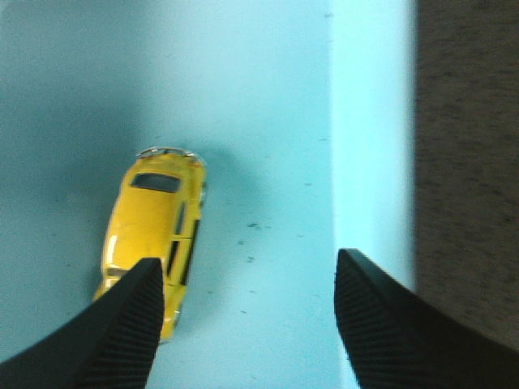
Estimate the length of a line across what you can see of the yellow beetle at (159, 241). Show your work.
Actual size ≈ 4.8 cm
Opposite edges: (107, 231), (192, 248)
Size in the image = sqrt((192 - 107)^2 + (248 - 231)^2) = 87 px
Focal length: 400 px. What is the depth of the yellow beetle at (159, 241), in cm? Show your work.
Depth = focal length * actual size / size in the image = 400 * 4.8 / 87 = 22.1 cm
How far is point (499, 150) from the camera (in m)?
0.237
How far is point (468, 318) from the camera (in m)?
0.227
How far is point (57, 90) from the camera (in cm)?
25.5
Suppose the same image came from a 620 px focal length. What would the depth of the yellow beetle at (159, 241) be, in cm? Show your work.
Depth = focal length * actual size / size in the image = 620 * 4.8 / 87 = 34.2 cm
